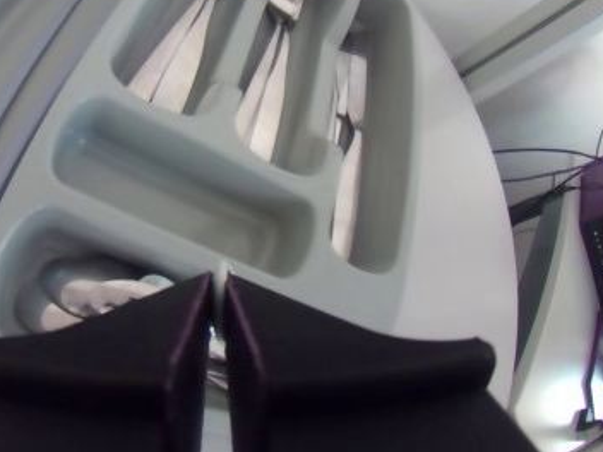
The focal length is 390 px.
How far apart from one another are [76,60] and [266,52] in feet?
0.423

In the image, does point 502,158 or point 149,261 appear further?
point 502,158

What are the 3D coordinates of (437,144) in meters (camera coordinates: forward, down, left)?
(0.366, -0.076, -0.138)

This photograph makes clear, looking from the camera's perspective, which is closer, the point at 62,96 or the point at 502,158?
the point at 62,96

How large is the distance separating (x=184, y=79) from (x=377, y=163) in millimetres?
141

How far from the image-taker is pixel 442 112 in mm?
392

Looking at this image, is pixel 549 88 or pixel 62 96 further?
pixel 549 88

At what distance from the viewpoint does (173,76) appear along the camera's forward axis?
0.680 feet

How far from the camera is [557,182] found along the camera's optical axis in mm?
898

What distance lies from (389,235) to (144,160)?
0.144 meters

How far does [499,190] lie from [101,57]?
1.457 ft

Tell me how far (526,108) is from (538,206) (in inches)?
9.48

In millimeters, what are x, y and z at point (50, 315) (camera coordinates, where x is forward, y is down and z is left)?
(141, 43, 106)

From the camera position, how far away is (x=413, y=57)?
28.1 cm

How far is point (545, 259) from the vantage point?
0.632 metres

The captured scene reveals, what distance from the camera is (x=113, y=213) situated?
0.455 ft

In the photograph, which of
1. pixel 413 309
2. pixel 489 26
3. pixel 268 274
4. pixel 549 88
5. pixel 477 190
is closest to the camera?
pixel 268 274

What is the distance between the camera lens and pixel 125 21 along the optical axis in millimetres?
148

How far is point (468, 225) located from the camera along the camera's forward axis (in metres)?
0.365

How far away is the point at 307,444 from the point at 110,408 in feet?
0.079

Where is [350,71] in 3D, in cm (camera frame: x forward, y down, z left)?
(29.7, -12.3, -4.3)

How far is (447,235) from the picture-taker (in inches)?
13.35

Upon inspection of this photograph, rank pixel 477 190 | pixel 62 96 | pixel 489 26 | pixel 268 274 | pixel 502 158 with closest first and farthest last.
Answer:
pixel 62 96
pixel 268 274
pixel 477 190
pixel 489 26
pixel 502 158
